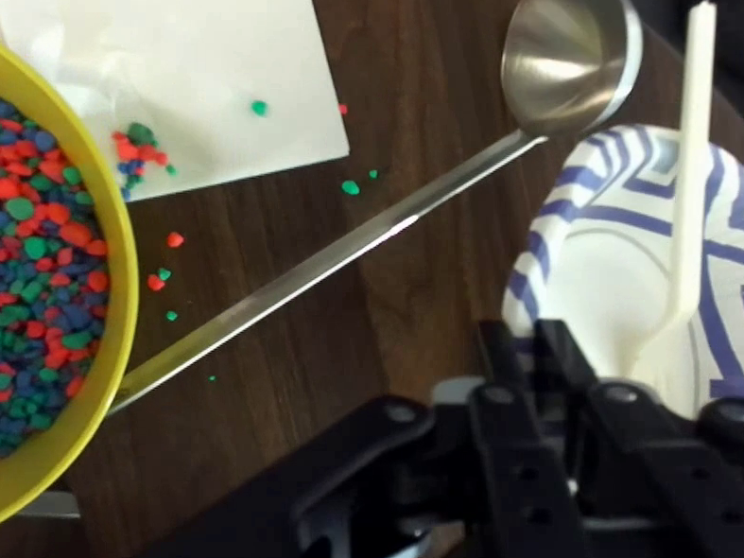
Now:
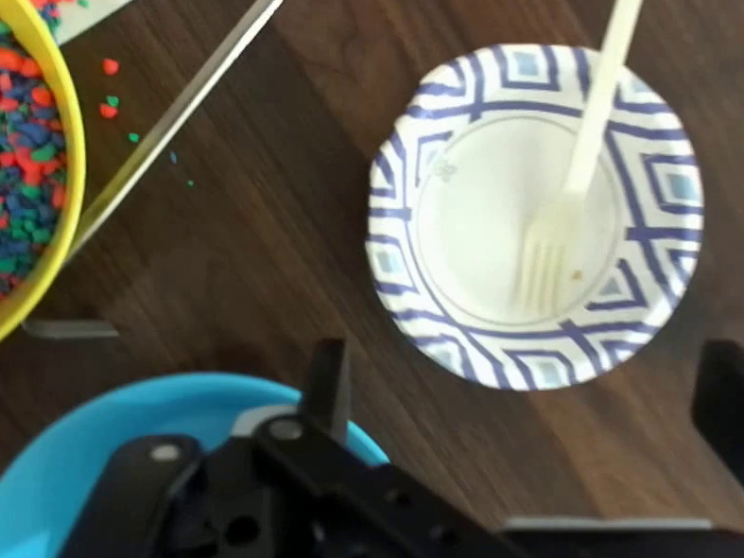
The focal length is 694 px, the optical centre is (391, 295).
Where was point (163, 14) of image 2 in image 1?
[246, 204]
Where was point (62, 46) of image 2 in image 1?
[132, 205]
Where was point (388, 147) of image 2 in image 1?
hidden
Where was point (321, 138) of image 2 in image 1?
[359, 373]
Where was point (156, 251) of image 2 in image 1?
[151, 434]
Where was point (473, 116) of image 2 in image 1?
hidden
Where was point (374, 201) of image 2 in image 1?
hidden
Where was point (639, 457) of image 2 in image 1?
out of view
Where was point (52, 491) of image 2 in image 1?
out of view
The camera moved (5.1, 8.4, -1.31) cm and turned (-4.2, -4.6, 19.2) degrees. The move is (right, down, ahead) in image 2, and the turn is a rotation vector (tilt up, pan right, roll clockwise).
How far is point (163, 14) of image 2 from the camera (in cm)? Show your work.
Same point in image 1: (246, 204)
Lens distortion: small
Corrected for the turn = (246, 204) rotated by (4.2, 4.6, -19.2) degrees = (271, 198)
Parallax in y = 198 - 14 = 184 px
Pixels from centre = 198 - 295 = -97 px
Depth = (focal length · move down - pixels from centre · move ahead) / parallax = (694 · 8.4 - (-97) · (-1.31)) / 184 = (5829.6 - 127.07) / 184 = 5702.53 / 184 = 31.0 cm
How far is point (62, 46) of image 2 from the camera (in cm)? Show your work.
Same point in image 1: (132, 205)
Lens distortion: small
Corrected for the turn = (132, 205) rotated by (4.2, 4.6, -19.2) degrees = (168, 237)
Parallax in y = 237 - 46 = 191 px
Pixels from centre = 237 - 295 = -58 px
Depth = (focal length · move down - pixels from centre · move ahead) / parallax = (694 · 8.4 - (-58) · (-1.31)) / 191 = (5829.6 - 75.98) / 191 = 5753.62 / 191 = 30.1 cm
